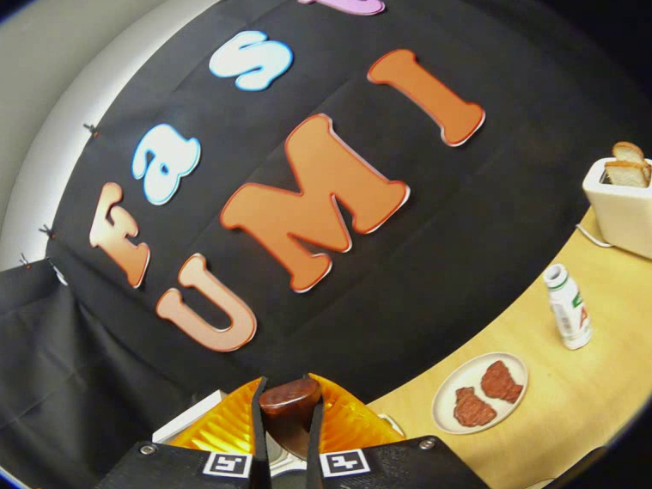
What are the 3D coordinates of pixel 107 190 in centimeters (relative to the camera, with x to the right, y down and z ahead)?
(-70.1, -21.5, 68.0)

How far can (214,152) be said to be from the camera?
24.36 inches

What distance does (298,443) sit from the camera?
0.10 meters

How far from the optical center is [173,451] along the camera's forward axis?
52 millimetres

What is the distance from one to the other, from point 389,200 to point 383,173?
0.07 meters

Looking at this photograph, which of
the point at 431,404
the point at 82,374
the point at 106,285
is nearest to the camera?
the point at 431,404

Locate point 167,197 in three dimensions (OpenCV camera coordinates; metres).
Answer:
(-0.427, -0.152, 0.655)

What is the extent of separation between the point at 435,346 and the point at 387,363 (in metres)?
0.15

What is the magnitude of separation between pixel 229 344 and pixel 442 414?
64.4 cm

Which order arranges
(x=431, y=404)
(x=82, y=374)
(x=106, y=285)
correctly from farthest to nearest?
(x=106, y=285) > (x=82, y=374) > (x=431, y=404)

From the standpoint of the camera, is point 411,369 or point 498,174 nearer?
point 498,174

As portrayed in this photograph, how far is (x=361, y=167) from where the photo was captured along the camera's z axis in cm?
59.5

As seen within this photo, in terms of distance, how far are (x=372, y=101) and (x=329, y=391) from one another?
0.65 m

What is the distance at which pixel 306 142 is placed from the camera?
0.59 metres

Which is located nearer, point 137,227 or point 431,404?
point 431,404

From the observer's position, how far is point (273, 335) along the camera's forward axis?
733 millimetres

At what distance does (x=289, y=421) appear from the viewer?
0.313ft

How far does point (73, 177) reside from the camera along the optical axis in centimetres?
69.5

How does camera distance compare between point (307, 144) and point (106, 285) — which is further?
point (106, 285)

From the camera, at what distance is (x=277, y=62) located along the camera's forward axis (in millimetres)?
558

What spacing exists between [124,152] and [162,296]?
1.789 ft

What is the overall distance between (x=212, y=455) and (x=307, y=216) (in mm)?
593

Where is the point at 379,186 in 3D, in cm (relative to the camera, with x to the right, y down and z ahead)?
(12.1, -14.7, 60.0)
